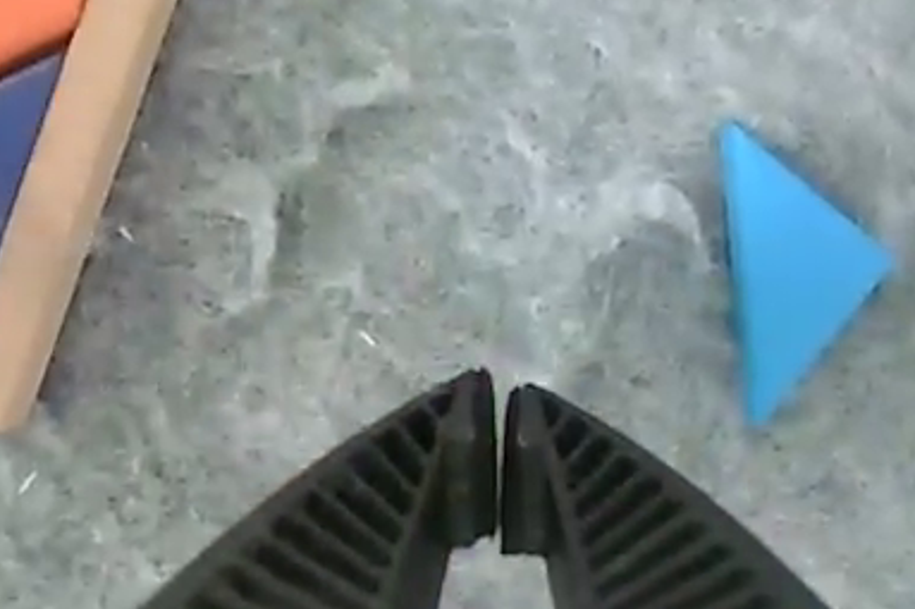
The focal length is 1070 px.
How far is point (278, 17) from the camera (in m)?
0.17
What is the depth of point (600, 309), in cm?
17.6
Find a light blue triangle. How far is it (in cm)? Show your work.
Location: (794, 266)
Endpoints: (730, 274), (892, 260)
Span in pixels = sqrt((892 - 730)**2 + (274 - 260)**2) = 163 px
True span ~ 2.6 cm
Depth = focal length * true span / span in pixels = 1070 * 2.6 / 163 = 17.1 cm
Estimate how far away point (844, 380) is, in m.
0.18
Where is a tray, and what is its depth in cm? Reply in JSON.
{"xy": [106, 122], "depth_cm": 16.5}
